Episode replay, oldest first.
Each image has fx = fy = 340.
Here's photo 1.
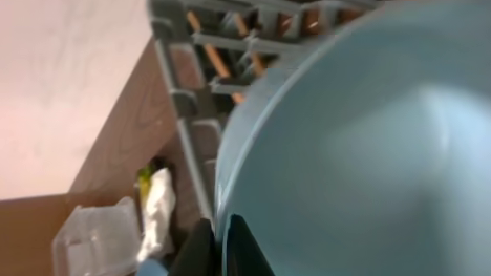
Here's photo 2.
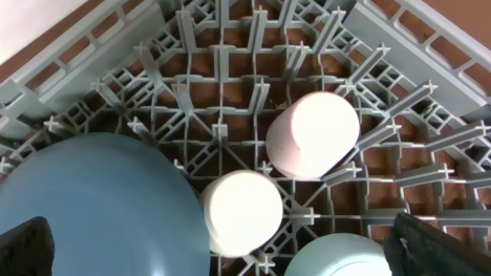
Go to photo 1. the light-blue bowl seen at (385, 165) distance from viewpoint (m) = 0.16
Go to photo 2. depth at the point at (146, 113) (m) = 0.37
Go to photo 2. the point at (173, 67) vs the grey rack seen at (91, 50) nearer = grey rack seen at (91, 50)
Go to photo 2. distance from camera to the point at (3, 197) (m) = 0.25
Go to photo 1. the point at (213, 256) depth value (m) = 0.08
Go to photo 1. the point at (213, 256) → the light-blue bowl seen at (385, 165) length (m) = 0.11
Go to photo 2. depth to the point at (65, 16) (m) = 0.41
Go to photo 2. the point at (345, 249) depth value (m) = 0.29
